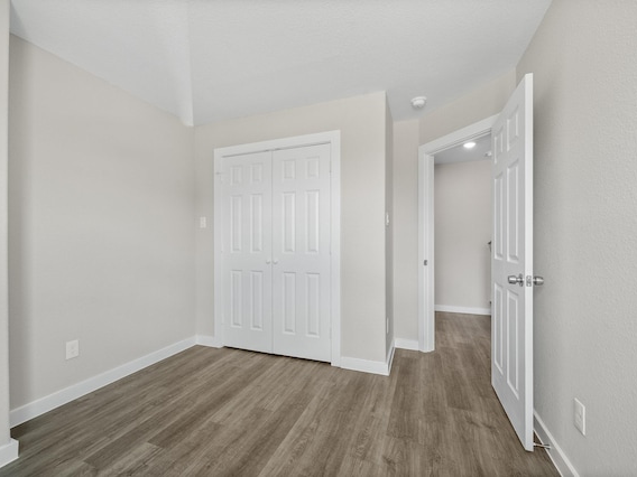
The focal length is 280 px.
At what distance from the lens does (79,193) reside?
2064mm

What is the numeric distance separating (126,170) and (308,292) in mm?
1959

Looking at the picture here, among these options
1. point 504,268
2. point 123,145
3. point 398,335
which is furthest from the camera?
point 398,335

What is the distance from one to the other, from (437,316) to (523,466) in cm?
306

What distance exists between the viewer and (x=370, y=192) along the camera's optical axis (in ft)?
8.21

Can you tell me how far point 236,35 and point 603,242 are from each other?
7.12ft

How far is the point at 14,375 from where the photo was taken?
170 centimetres

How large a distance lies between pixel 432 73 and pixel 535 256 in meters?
1.53

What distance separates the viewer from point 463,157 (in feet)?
14.4

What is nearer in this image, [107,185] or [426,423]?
[426,423]

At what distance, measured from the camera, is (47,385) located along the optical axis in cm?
186

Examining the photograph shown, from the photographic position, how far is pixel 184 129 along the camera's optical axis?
301cm

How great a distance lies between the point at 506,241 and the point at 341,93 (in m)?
1.77

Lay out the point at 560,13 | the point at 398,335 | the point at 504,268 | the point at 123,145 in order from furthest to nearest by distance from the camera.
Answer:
1. the point at 398,335
2. the point at 123,145
3. the point at 504,268
4. the point at 560,13

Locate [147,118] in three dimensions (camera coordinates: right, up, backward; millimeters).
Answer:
(-1608, 1129, -2586)

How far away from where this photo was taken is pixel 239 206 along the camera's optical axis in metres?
2.97

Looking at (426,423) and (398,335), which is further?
(398,335)

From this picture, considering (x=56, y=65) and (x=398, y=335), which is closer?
(x=56, y=65)

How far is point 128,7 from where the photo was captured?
1.55 meters

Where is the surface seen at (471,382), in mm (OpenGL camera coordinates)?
(1231, -1165, -2307)

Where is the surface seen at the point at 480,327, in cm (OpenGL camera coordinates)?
(217, -120, -384)

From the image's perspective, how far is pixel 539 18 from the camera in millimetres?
1656

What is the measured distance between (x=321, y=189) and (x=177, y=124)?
5.58 ft
